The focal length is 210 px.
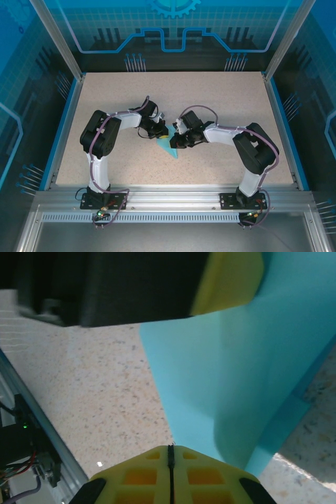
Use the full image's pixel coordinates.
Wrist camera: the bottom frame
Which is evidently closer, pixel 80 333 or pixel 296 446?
pixel 296 446

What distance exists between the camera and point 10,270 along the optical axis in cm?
6.3

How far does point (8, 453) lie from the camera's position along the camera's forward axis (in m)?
0.32

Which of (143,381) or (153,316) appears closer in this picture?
(153,316)

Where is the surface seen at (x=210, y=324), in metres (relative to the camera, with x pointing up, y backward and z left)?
(0.029, -0.107, -0.022)

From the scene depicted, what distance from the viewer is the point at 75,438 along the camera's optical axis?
25.9 cm

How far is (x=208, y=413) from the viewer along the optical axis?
0.12 m

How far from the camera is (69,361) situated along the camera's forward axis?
0.23 meters

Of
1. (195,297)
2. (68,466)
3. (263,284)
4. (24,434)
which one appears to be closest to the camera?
(195,297)

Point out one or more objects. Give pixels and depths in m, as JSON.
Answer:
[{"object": "green light", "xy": [24, 426], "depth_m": 0.355}, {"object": "paper", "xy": [210, 383], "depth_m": 0.114}]

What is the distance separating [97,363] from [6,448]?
0.845 feet

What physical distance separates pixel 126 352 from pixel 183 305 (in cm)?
10.2

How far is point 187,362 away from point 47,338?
0.22m

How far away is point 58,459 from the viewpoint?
0.31 m

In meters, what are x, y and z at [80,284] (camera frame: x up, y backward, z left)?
(0.031, -0.067, 0.029)

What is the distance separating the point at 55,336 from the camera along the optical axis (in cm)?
24.6

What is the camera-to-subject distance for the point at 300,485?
0.09 m

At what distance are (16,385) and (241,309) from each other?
1.576 ft
